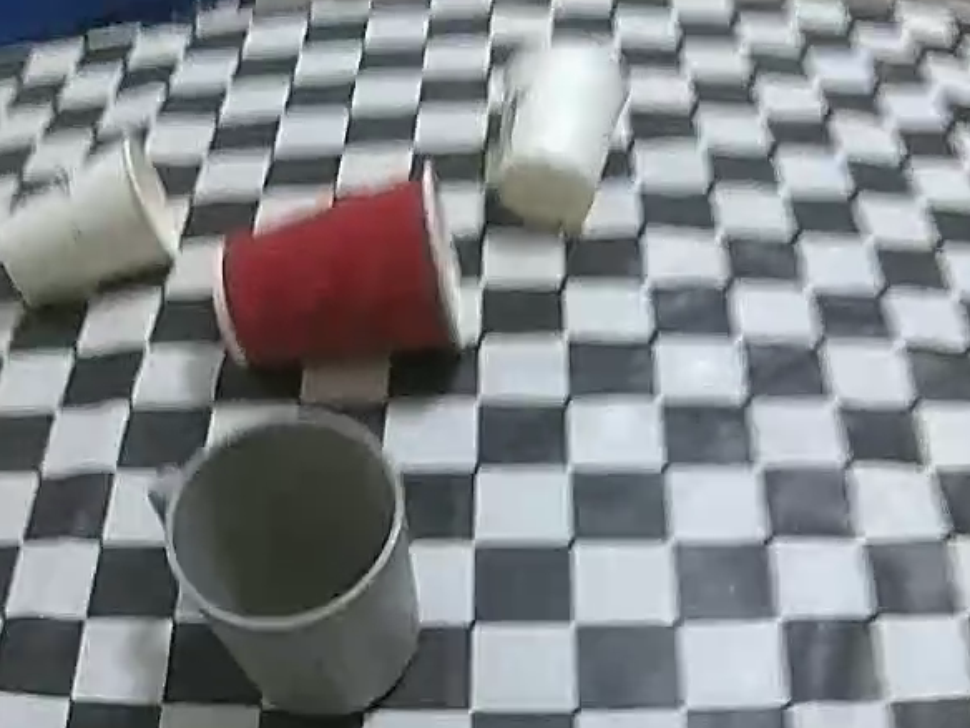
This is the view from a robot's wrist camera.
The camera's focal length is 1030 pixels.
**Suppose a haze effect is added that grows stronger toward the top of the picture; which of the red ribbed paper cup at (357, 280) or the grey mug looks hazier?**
the red ribbed paper cup

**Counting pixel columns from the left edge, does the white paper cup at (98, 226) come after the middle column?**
no

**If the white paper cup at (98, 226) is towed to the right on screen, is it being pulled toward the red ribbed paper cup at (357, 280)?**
yes

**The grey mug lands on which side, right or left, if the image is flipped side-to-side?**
right

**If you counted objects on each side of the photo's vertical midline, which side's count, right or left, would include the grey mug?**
left

